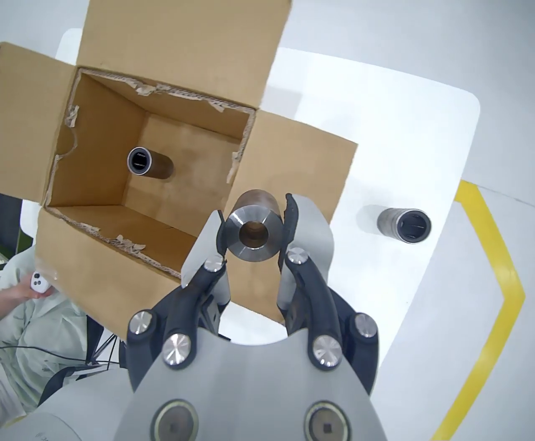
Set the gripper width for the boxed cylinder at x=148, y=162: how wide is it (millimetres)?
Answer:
48 millimetres.
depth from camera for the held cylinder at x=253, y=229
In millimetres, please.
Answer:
127 millimetres.
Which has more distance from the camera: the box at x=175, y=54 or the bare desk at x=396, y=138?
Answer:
The bare desk.
